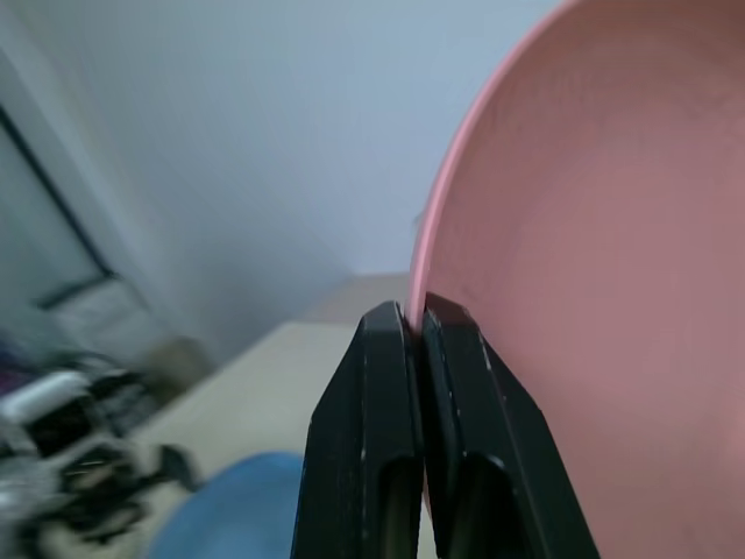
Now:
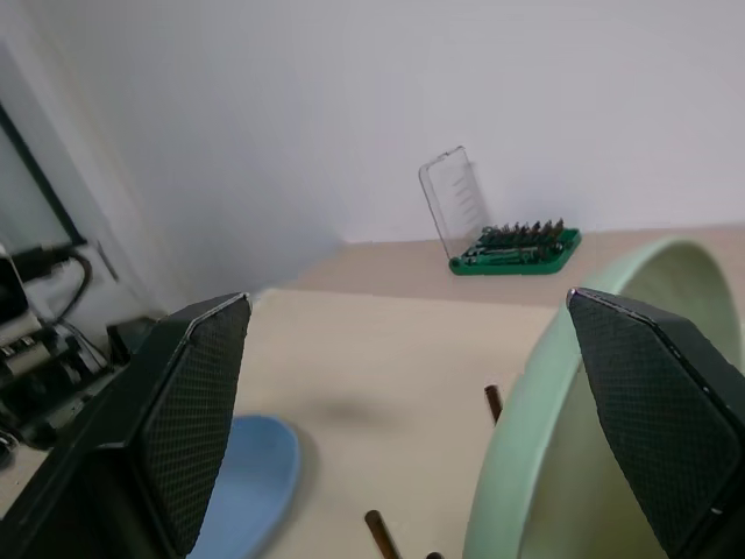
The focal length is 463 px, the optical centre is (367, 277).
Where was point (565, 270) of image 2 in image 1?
hidden
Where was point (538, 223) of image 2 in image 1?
hidden
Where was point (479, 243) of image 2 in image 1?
hidden
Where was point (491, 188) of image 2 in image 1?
hidden
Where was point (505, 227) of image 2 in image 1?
hidden
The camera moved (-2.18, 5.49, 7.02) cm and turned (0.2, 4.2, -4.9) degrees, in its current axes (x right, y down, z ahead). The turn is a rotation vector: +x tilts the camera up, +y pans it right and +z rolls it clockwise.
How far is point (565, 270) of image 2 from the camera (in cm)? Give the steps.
Match in image 1: hidden, so can't triangulate
Depth by eye ≈ 55.7 cm
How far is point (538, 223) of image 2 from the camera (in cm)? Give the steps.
Match in image 1: hidden, so can't triangulate
Depth by eye ≈ 65.6 cm
